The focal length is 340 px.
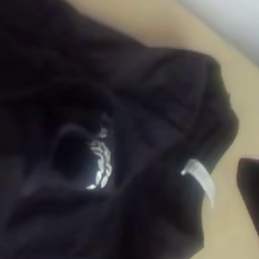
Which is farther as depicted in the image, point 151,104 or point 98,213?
point 151,104

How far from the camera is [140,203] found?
26.3 centimetres

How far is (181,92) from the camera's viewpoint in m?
0.321

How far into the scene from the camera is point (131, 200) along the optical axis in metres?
0.259

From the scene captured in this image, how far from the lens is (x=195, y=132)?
317 millimetres

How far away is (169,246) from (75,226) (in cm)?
7.0

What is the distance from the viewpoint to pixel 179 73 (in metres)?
0.322

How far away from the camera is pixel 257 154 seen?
0.348 m

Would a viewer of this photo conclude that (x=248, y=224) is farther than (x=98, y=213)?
Yes

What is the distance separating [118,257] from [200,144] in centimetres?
13.3

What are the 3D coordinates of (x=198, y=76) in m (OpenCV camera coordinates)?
(0.066, -0.050, 0.320)

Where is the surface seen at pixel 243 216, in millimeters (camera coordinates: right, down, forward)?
(107, 85, 308)

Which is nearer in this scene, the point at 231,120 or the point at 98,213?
the point at 98,213

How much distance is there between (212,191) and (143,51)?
14.5 cm

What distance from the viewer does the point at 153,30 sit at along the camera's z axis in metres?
0.384

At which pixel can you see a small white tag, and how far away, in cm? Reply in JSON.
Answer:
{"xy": [202, 178], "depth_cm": 29.8}

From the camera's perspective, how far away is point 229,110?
32.1cm

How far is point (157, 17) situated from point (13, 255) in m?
0.307
